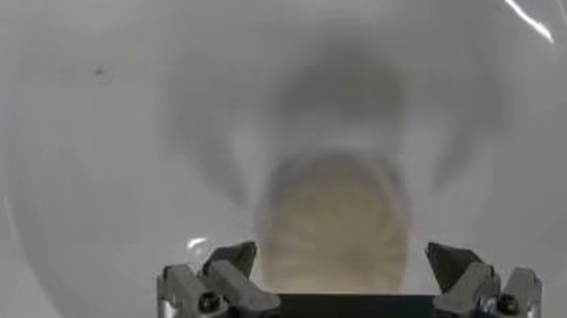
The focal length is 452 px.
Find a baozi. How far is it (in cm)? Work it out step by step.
Pixel: (333, 221)
Edge pixels: (267, 223), (406, 223)
Size in the image = 406 - 267 = 139 px
Actual size ≈ 8.1 cm
Depth = focal length × actual size / size in the image = 452 × 8.1 / 139 = 26.3 cm
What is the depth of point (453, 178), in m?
0.27
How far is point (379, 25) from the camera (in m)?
0.26
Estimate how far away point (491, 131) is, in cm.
27.1
